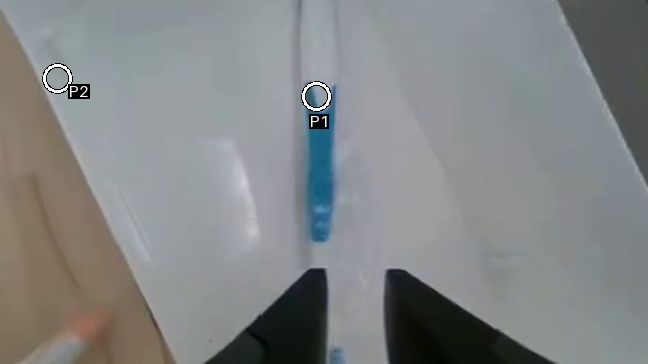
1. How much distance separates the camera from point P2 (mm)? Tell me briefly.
About 177 mm.
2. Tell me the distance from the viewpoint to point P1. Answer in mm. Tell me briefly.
197 mm from the camera.
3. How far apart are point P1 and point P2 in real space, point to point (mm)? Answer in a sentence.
I get 95 mm.
